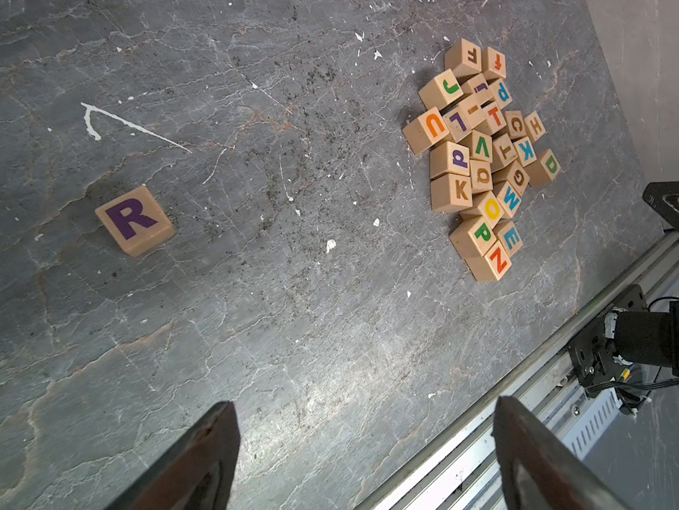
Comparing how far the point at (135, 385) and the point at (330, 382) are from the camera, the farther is the point at (330, 382).
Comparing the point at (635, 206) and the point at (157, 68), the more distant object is the point at (635, 206).
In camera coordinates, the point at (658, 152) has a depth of 55 cm.
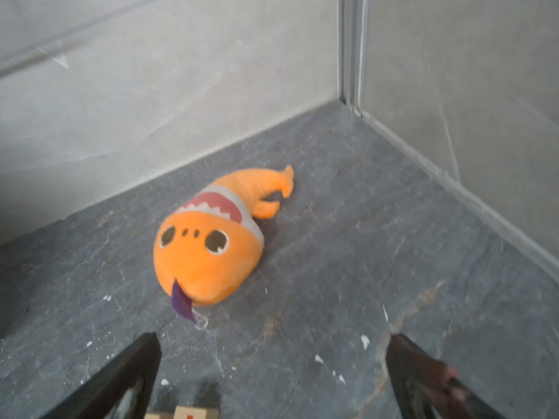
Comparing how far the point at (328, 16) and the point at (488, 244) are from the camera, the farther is the point at (328, 16).
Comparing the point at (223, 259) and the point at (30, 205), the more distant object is the point at (30, 205).
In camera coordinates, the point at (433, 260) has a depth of 26 cm.
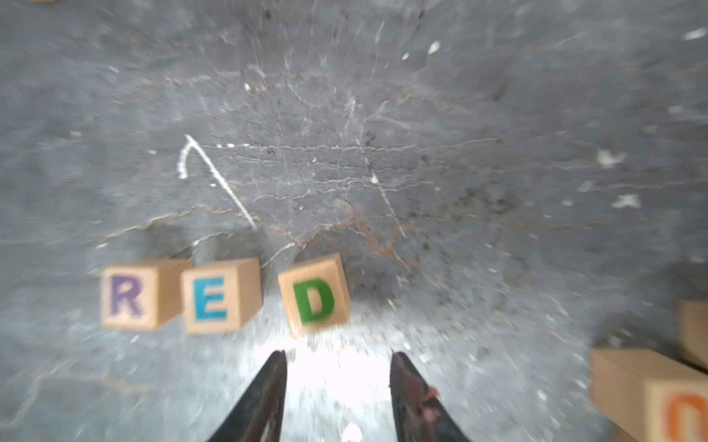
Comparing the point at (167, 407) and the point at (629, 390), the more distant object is the point at (167, 407).
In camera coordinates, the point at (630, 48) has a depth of 13 cm.
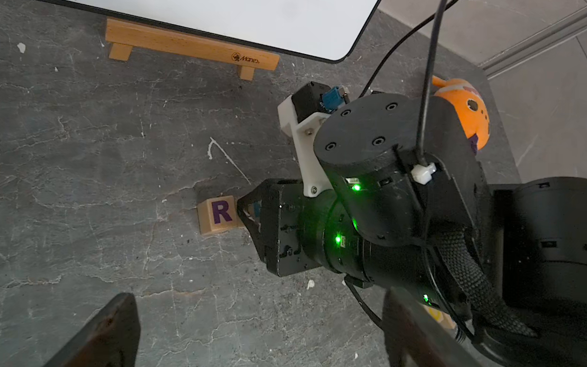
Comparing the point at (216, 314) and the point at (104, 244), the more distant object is the point at (216, 314).
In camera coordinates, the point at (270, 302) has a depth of 36 cm.
